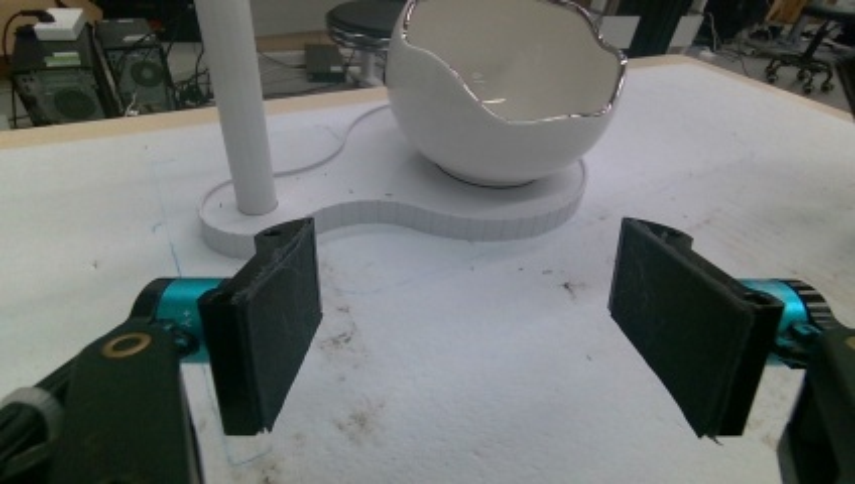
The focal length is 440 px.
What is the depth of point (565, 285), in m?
0.230
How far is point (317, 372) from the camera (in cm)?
17.6
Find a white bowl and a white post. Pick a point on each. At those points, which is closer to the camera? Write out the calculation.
White bowl: pixel (507, 71), depth ≈ 30.2 cm
White post: pixel (238, 45), depth ≈ 18.1 cm
Compare the depths: 18.1 < 30.2
Answer: white post
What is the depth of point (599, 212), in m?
0.288
